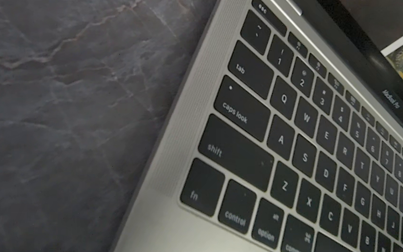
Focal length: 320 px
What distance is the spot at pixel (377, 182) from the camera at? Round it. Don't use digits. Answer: twenty centimetres
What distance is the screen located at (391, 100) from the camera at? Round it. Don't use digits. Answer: twenty-two centimetres
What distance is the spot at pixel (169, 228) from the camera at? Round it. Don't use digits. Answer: twelve centimetres
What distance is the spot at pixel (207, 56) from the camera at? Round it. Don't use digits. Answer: fourteen centimetres
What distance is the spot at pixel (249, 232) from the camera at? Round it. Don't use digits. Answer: fourteen centimetres
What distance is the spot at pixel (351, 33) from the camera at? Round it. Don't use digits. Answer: nineteen centimetres
